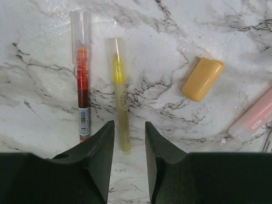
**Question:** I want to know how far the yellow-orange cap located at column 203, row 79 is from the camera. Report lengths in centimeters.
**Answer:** It's 15.4 cm away.

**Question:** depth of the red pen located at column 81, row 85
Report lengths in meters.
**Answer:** Close to 0.153 m.

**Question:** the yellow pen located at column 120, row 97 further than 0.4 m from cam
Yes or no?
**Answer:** No.

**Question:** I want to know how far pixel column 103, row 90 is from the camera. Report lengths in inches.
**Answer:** Its depth is about 6.5 in.

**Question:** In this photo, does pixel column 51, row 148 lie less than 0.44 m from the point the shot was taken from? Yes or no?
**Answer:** Yes.

